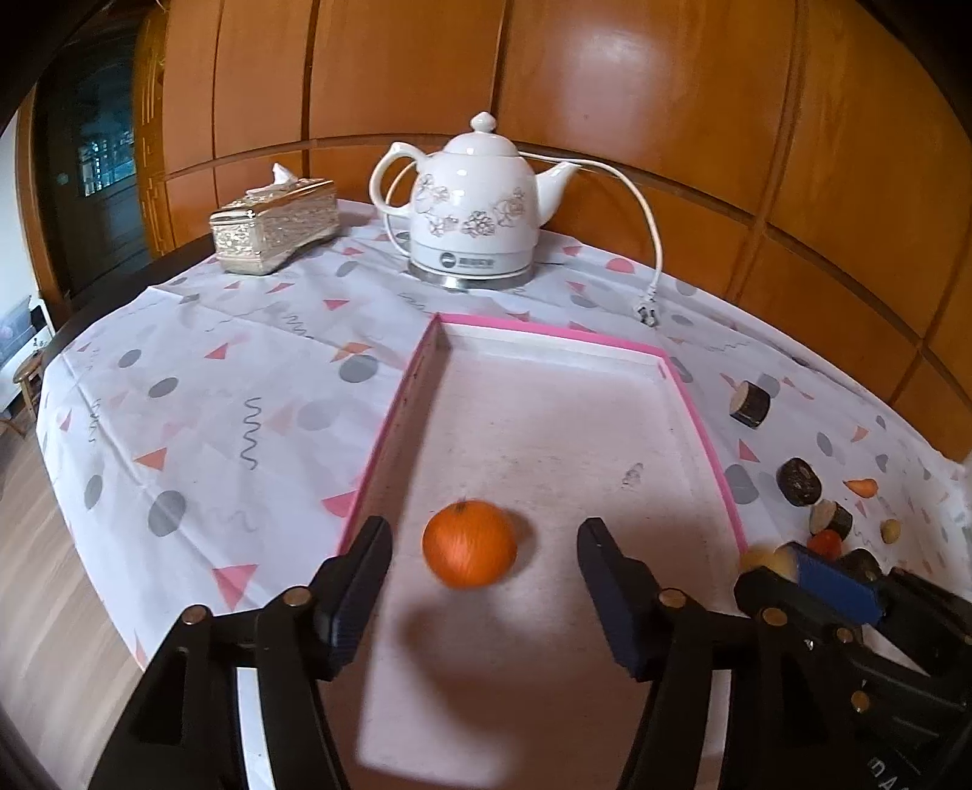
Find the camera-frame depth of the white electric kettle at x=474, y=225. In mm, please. 335 millimeters.
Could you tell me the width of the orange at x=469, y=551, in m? 0.040 meters.
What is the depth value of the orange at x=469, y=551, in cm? 13.7 centimeters.
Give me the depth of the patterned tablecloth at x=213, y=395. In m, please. 0.232 meters.
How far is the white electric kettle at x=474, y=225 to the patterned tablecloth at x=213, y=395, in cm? 28.4 centimeters.
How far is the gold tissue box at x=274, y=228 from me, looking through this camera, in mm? 377 millimeters.
